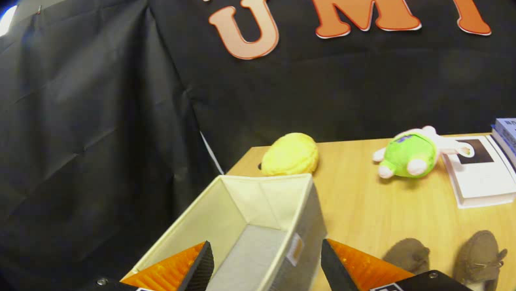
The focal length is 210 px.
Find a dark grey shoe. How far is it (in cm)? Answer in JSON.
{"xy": [407, 255], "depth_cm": 26.8}
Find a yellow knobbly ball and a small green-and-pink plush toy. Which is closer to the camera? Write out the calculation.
Yellow knobbly ball: pixel (290, 157), depth ≈ 55.5 cm
Small green-and-pink plush toy: pixel (407, 158), depth ≈ 38.3 cm
Compare the depths: 38.3 < 55.5
Closer to the camera: small green-and-pink plush toy
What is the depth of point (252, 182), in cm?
36.5
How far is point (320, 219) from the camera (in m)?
0.33
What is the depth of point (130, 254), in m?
0.70
